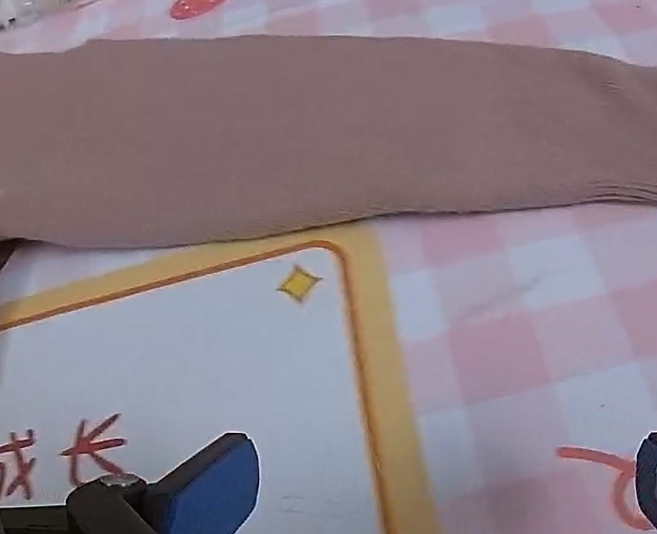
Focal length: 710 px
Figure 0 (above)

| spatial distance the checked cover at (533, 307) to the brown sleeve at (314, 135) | 117 millimeters |
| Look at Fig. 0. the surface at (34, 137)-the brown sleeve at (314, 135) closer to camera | the brown sleeve at (314, 135) |
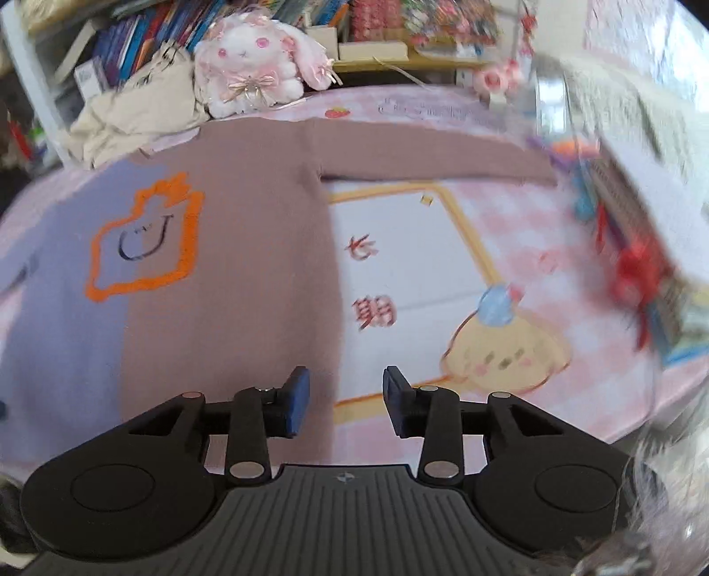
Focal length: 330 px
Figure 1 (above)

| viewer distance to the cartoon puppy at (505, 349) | 217 millimeters |
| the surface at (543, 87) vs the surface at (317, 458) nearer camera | the surface at (317, 458) |
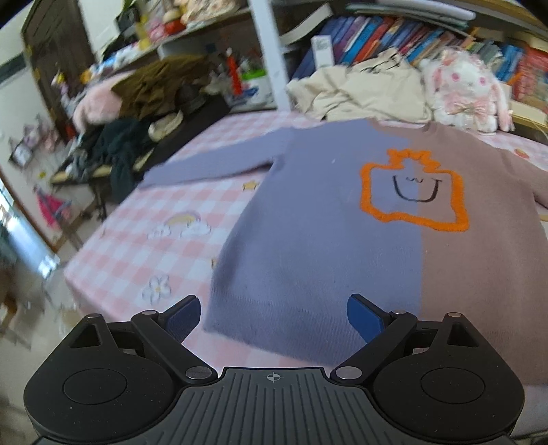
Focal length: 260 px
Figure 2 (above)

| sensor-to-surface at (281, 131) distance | 457 millimeters |
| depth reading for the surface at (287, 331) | 194 millimeters |
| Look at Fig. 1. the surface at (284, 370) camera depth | 213 millimeters |
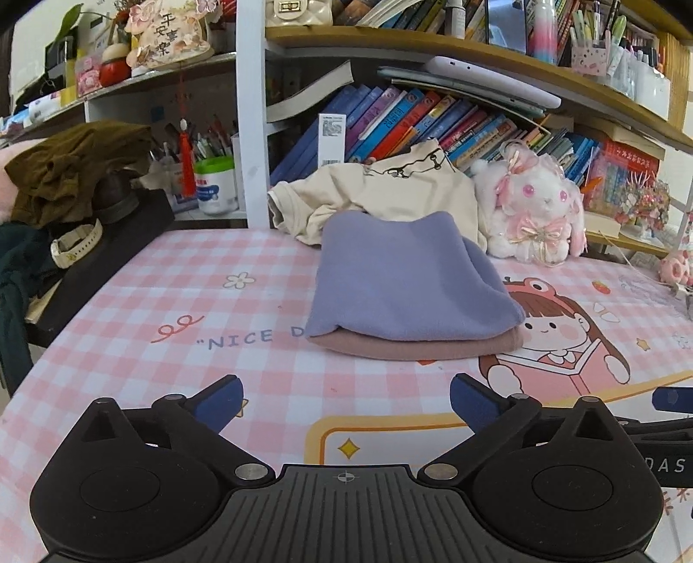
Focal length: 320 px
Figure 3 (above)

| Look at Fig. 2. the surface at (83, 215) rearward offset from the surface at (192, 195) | 1642 millimeters |
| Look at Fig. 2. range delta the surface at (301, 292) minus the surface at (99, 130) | -385 millimeters |
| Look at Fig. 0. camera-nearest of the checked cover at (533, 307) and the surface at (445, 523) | the surface at (445, 523) |
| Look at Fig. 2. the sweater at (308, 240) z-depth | 256 millimeters |
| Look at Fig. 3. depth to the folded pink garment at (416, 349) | 278 millimeters |
